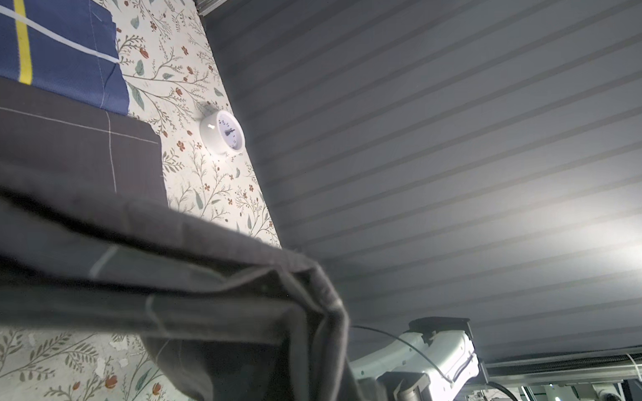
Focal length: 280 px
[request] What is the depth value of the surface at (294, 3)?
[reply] It's 24.9 in away.
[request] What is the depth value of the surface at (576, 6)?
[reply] It's 20.3 in away.
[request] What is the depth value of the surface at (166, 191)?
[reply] It's 15.9 in away.
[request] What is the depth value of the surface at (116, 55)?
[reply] It's 14.2 in away.
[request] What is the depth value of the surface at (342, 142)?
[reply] It's 26.1 in away.
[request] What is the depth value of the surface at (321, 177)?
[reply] It's 27.2 in away.
